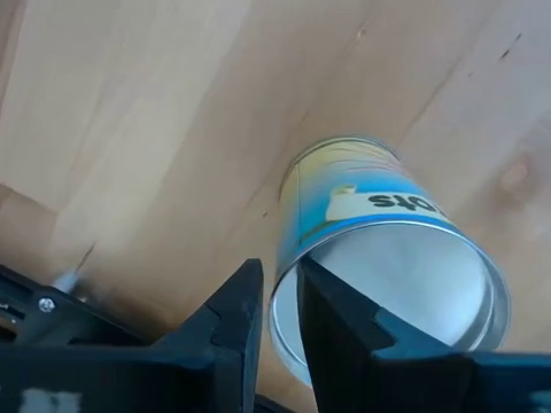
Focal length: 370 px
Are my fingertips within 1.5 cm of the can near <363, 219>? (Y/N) N
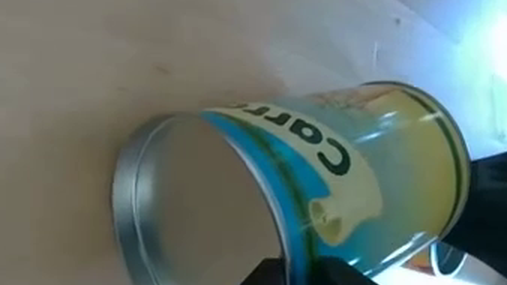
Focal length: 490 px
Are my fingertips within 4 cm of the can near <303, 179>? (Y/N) Y
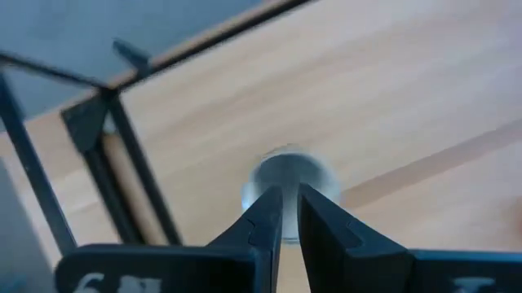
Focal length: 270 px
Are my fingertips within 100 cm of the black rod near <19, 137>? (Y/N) Y
